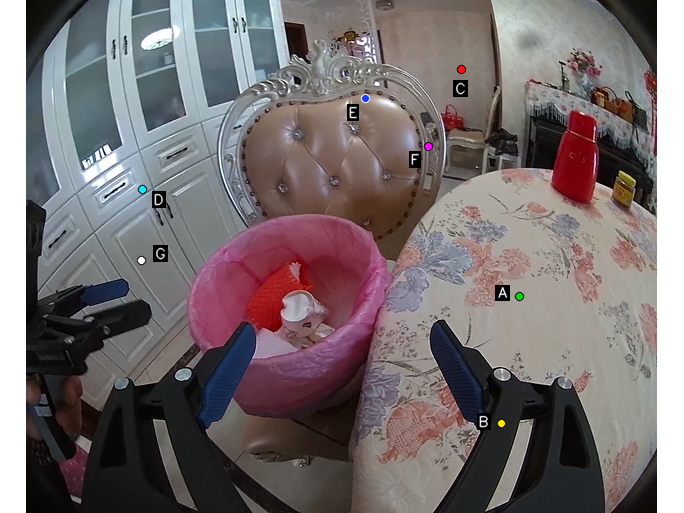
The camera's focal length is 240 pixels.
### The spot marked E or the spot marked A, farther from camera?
spot marked E

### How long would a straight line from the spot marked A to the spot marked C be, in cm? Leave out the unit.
398.1

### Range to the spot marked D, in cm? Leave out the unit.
83.5

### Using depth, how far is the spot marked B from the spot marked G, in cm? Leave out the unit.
137.5

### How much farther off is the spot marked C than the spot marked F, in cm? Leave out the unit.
196.4

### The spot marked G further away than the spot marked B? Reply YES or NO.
YES

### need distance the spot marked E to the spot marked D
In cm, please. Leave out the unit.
107.9

